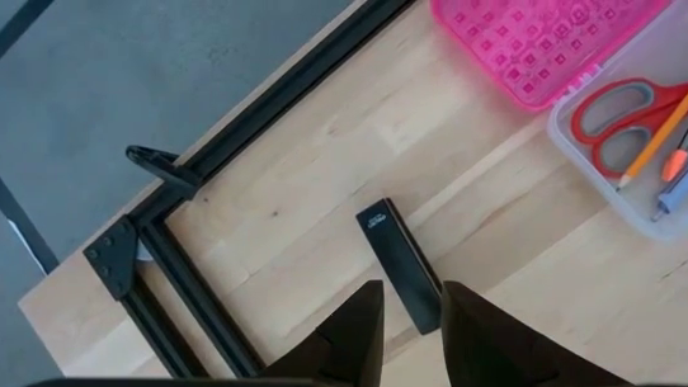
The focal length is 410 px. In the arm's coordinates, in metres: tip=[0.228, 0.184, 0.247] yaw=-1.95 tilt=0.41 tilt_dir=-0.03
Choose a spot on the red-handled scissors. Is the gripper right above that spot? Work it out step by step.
Red-handled scissors: pixel (641, 121)
Where the gripper would land: (431, 263)
Offset right in the image ≈ 0.173 m
Offset up in the image ≈ 0.117 m
Image right, in the arm's axes = (cos(yaw), sin(yaw)) = (cos(-1.95), sin(-1.95)) = (-0.370, -0.929)
Image up, in the arm's axes = (-sin(yaw), cos(yaw)) = (0.929, -0.370)
Move = offset right × image right + offset up × image up = 0.173 × (-0.370, -0.929) + 0.117 × (0.929, -0.370) = (0.045, -0.204) m
Target = tip + move = (0.228, 0.184) + (0.045, -0.204) = (0.273, -0.020) m
Length of the move = √(0.045² + (-0.204)²) = 0.209 m
Lined up (within 0.02 m)? 0.209 ≥ 0.02, so no
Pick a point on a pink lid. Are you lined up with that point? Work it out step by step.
Pink lid: pixel (537, 39)
Where the gripper would land: (431, 263)
Offset right in the image ≈ 0.091 m
Offset up in the image ≈ 0.190 m
Image right, in the arm's axes = (cos(yaw), sin(yaw)) = (cos(-1.95), sin(-1.95)) = (-0.370, -0.929)
Image up, in the arm's axes = (-sin(yaw), cos(yaw)) = (0.929, -0.370)
Move = offset right × image right + offset up × image up = 0.091 × (-0.370, -0.929) + 0.190 × (0.929, -0.370) = (0.143, -0.155) m
Target = tip + move = (0.228, 0.184) + (0.143, -0.155) = (0.371, 0.029) m
Length of the move = √(0.143² + (-0.155)²) = 0.211 m
Lined up (within 0.02 m)? 0.211 ≥ 0.02, so no
